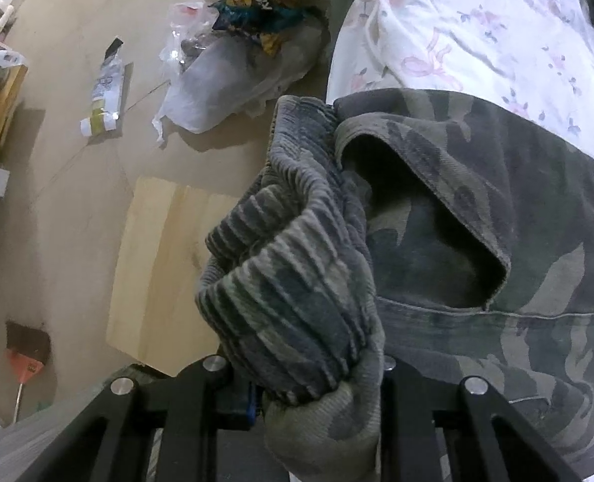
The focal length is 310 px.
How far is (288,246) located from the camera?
0.07 m

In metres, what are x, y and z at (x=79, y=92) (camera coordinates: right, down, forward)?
(-0.695, -0.467, 0.702)

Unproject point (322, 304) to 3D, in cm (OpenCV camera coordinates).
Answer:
(0.6, 1.5, 7.2)

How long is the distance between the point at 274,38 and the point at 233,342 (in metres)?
0.64

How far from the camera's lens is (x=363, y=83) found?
21.1cm

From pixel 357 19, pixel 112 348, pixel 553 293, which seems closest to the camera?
pixel 553 293

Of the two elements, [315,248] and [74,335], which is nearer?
[315,248]

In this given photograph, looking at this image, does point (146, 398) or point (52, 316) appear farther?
point (52, 316)

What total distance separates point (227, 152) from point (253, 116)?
103mm

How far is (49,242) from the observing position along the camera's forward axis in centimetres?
69.8

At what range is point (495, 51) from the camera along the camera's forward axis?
0.18 metres

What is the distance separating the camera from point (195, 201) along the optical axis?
1.765 feet

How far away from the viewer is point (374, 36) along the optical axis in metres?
0.20

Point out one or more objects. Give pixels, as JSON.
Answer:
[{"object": "clear plastic bag", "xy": [241, 72]}, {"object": "camouflage pants", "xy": [519, 266]}]

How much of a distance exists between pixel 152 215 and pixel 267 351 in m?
0.55

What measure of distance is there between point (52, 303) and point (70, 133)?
52.2 cm

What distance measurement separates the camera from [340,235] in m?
0.08

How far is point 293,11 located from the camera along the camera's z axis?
497 mm
